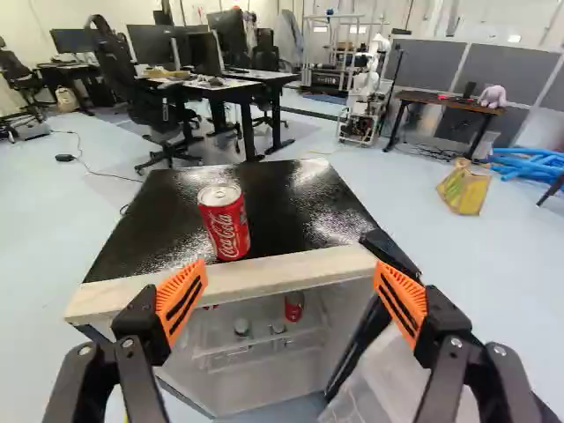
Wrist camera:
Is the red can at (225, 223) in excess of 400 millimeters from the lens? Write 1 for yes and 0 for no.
0

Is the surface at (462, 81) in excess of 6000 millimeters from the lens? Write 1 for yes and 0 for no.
0

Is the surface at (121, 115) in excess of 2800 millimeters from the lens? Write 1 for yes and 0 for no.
1

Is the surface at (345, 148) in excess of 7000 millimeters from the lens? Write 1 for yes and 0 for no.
0

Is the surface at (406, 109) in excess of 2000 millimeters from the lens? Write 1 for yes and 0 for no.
1

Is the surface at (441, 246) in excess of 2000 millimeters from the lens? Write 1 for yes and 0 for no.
0

